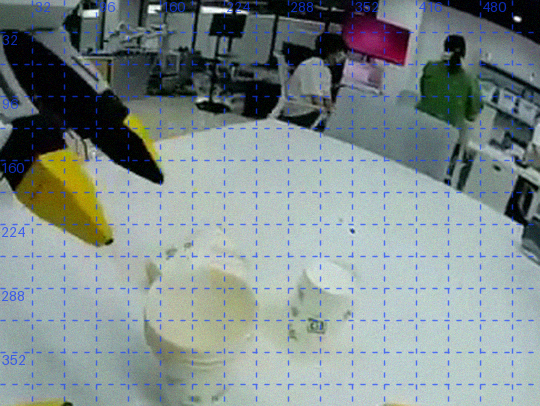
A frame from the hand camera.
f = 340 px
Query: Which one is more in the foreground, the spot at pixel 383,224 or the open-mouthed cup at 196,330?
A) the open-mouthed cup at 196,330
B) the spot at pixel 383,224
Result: A
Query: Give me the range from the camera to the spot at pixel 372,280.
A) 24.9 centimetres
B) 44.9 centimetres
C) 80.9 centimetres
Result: B
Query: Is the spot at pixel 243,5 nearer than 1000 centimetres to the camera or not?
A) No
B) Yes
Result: B
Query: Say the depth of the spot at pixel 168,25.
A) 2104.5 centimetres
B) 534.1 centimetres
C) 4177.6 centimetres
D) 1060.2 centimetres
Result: B
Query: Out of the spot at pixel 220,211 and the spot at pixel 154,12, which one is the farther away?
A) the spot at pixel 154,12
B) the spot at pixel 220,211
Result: A
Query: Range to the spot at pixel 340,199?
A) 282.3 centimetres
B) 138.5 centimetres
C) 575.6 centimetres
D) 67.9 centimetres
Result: D
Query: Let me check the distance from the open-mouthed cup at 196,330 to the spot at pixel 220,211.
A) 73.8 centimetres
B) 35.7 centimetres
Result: B
